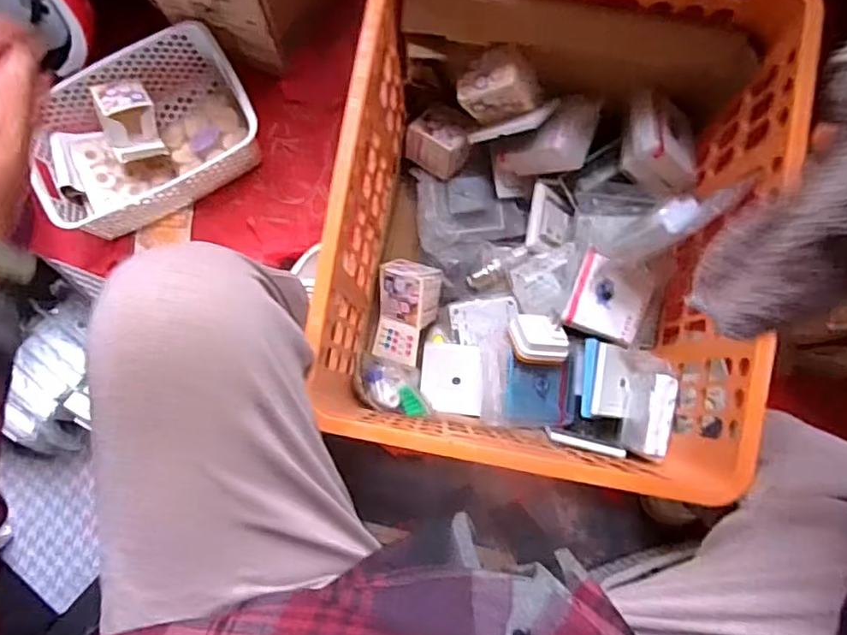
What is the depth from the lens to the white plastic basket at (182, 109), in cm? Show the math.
Opposite edges: (32, 190), (243, 86)
Physical size across the line of sight ~ 32.6 cm
Size in pixels = sqrt((243 - 32)**2 + (190 - 86)**2) = 235 px
Focal length ~ 590 px
Depth = focal length * physical size / size in pixels = 590 * 32.6 / 235 = 81.8 cm
